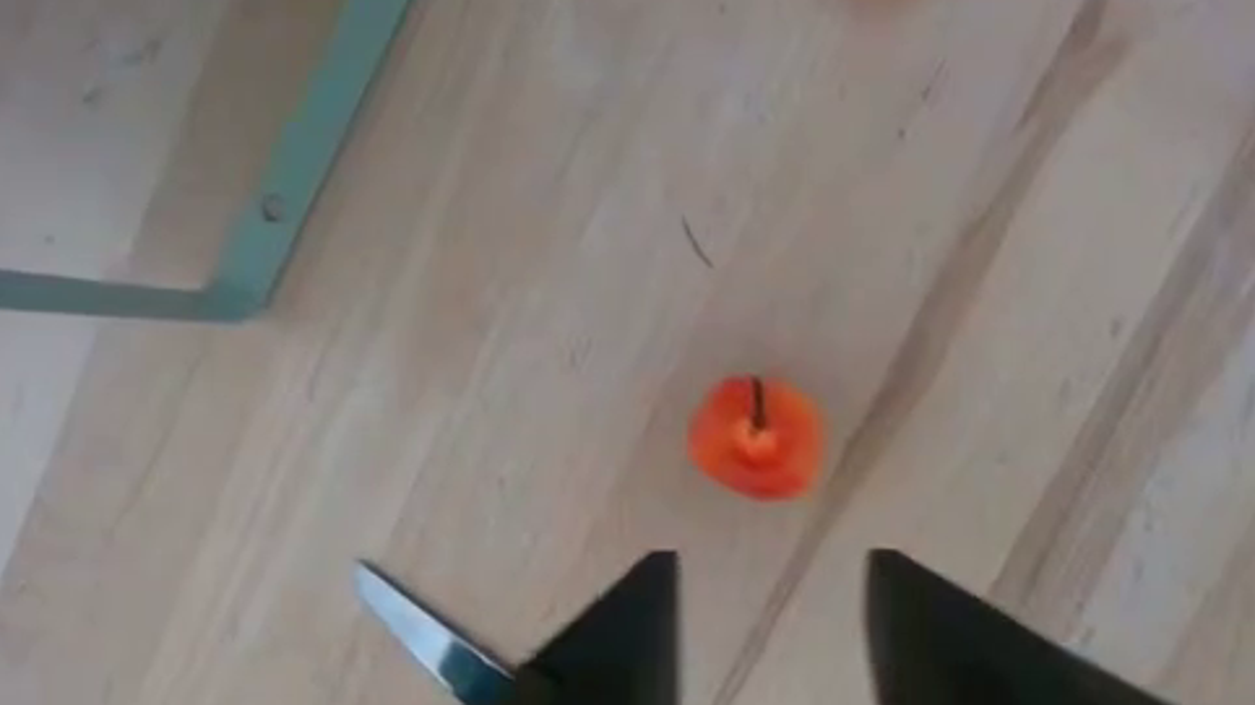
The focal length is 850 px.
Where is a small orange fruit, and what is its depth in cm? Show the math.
Pixel: (758, 443)
Edge pixels: (691, 425), (824, 451)
Span in the image = √((824 − 691)² + (451 − 425)²) = 136 px
True span ≈ 3.2 cm
Depth = focal length × true span ÷ span in the image = 850 × 3.2 ÷ 136 = 20.0 cm
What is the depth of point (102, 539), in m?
0.232
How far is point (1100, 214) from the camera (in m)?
0.199
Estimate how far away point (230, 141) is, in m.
0.216
